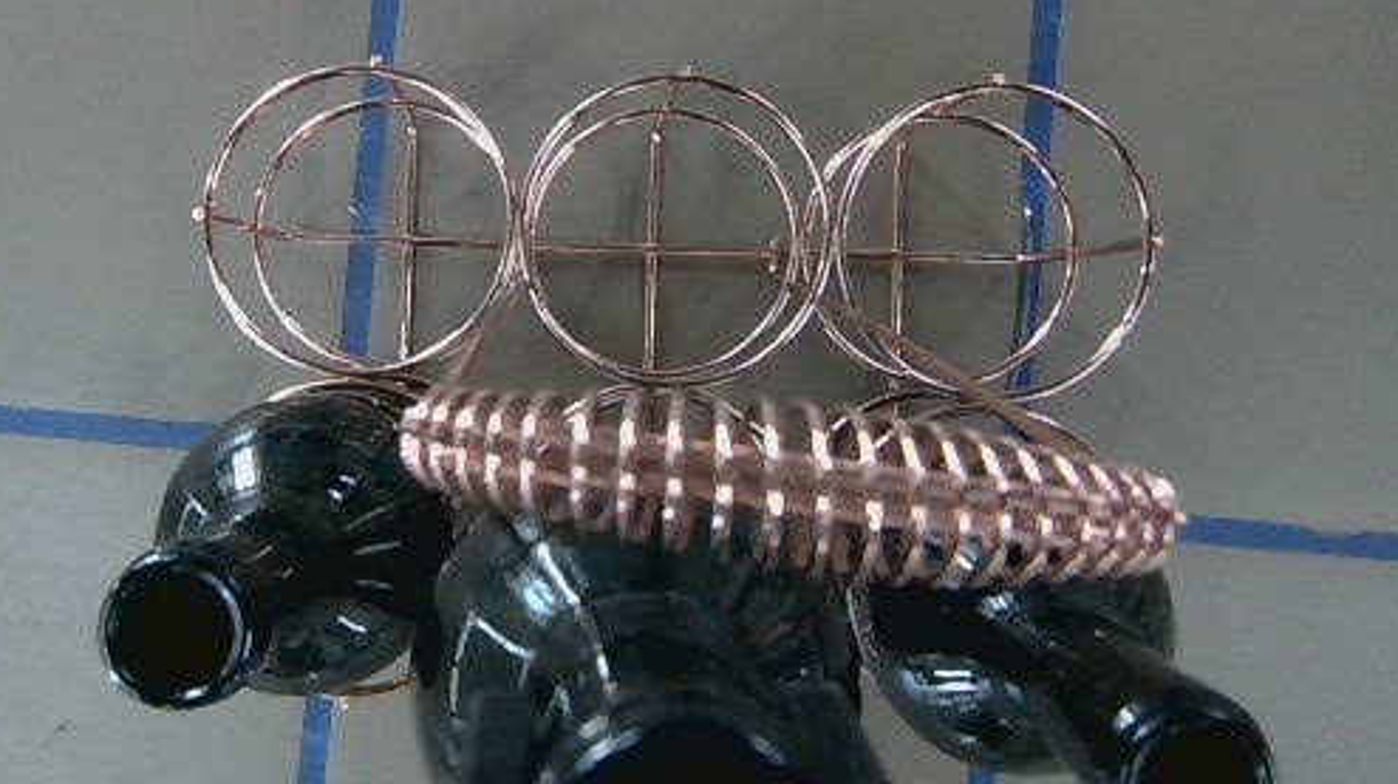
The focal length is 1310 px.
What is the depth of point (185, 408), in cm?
47.7
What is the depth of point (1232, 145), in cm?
46.8
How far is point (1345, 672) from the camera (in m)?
0.46
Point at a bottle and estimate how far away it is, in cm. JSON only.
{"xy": [284, 575], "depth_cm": 23.9}
